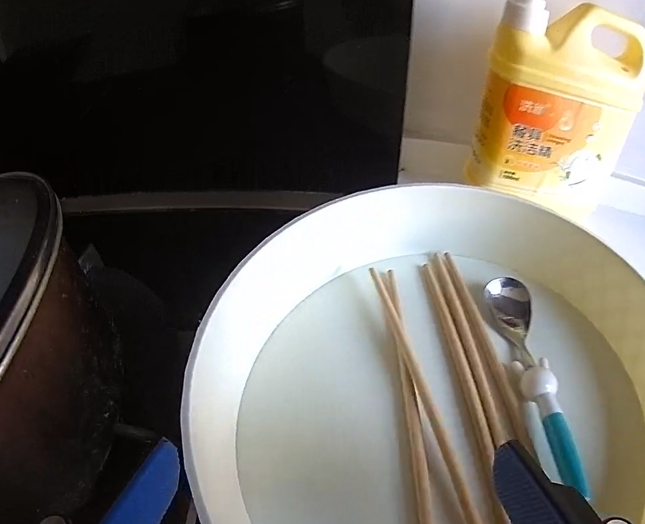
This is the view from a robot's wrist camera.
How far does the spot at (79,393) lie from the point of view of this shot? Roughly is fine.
14 cm from the camera.

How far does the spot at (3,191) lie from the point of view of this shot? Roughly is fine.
17 cm from the camera.

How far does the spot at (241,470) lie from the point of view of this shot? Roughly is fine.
19 cm from the camera.

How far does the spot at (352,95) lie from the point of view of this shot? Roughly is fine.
31 cm from the camera.

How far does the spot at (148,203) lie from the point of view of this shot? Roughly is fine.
40 cm from the camera.

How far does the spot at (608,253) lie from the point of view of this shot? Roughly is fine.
23 cm from the camera.

